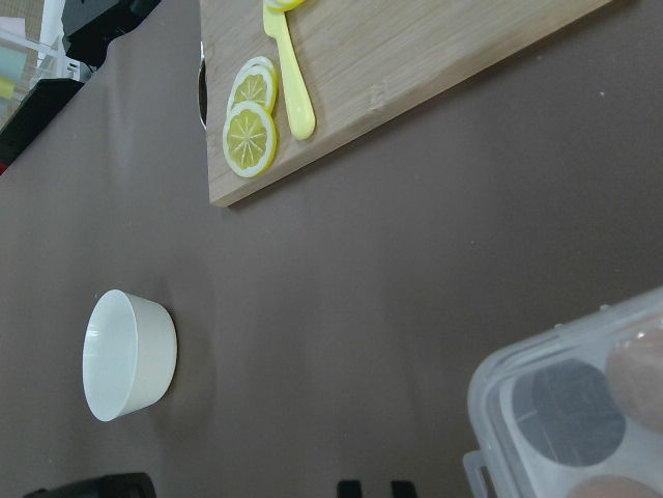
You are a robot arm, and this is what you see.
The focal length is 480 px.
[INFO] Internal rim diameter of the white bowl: 111 millimetres
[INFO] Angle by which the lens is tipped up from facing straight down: 44 degrees
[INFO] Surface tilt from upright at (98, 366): 48 degrees
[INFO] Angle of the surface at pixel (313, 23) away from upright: 89 degrees
